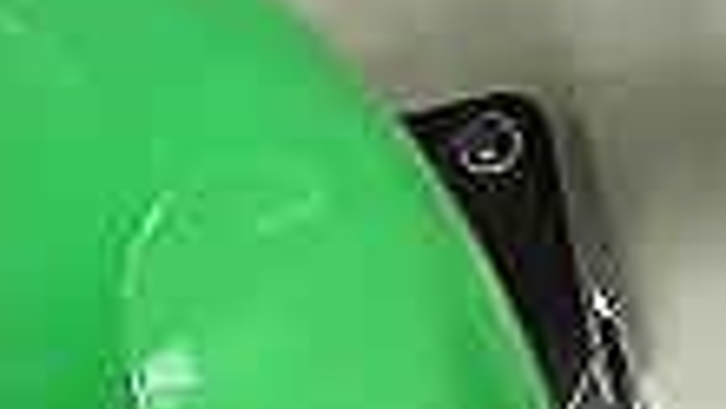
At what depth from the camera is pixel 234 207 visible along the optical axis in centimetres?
17.4

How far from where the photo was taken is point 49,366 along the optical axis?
0.597ft

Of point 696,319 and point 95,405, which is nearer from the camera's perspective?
point 95,405

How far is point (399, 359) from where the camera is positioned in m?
0.16

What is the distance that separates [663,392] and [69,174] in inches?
28.32

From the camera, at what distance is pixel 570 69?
815 millimetres

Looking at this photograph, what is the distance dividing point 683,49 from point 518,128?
13.42 inches

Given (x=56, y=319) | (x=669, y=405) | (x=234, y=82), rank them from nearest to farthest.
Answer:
(x=234, y=82) → (x=56, y=319) → (x=669, y=405)

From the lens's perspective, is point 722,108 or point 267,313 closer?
point 267,313

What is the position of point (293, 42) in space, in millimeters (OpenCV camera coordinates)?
(-15, -36, 137)

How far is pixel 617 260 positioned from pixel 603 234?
3.8 cm

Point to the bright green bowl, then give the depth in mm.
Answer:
[148,273], 184 mm

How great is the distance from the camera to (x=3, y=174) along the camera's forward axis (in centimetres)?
17.7

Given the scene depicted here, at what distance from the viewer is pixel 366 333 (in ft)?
0.54

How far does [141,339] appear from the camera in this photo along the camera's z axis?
7.31 inches

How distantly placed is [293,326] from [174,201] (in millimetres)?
52

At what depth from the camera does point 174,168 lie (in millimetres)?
177

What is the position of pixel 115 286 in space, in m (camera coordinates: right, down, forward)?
(-0.076, 0.026, 0.186)
